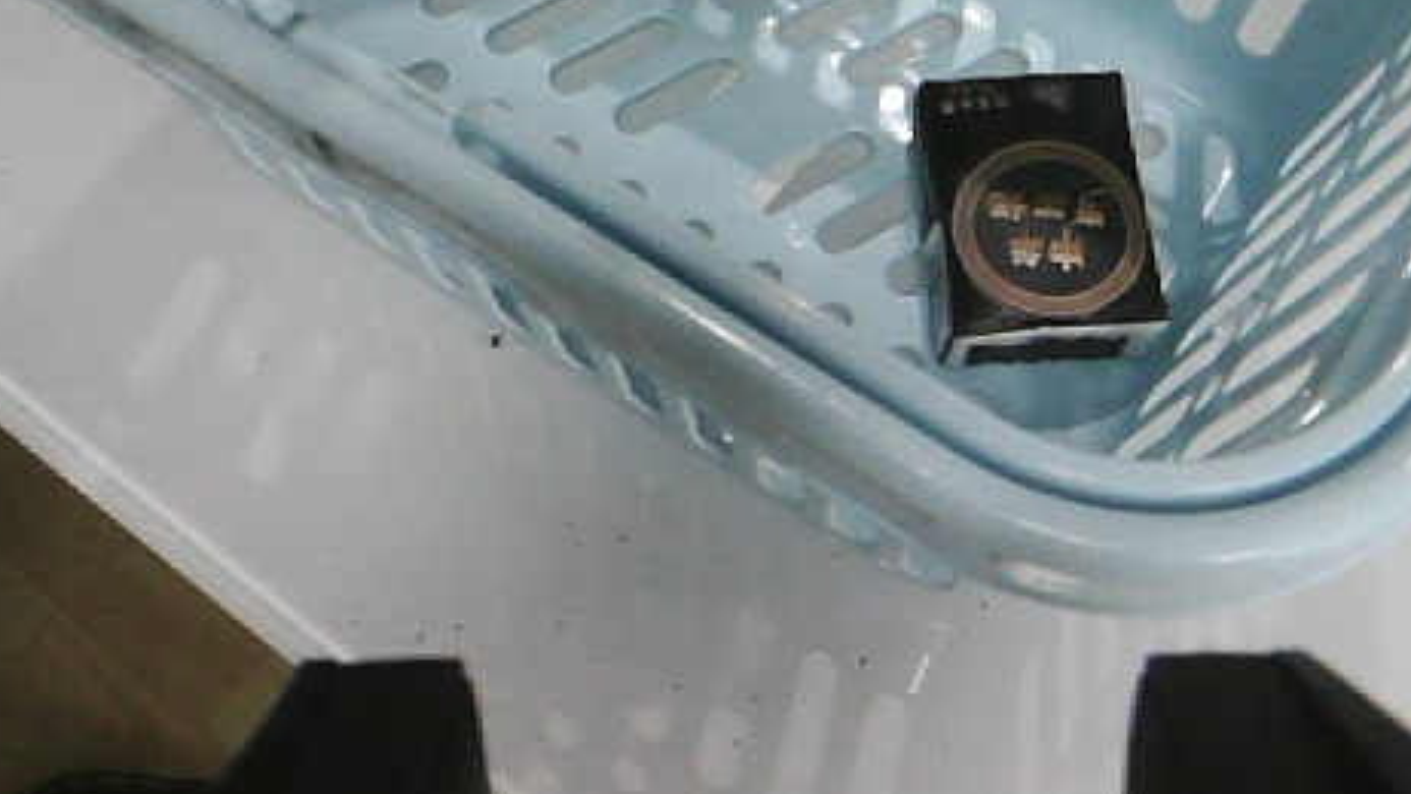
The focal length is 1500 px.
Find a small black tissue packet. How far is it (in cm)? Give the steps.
Pixel: (1036, 209)
Endpoints: (1024, 76), (1055, 358)
Span in the image = sqrt((1055 - 1024)**2 + (358 - 76)**2) = 284 px
Physical span ~ 7.7 cm
Distance = focal length * physical span / span in the image = 1500 * 7.7 / 284 = 40.7 cm
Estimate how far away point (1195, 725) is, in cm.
10.1
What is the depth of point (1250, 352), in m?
0.29
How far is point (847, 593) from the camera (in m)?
0.38
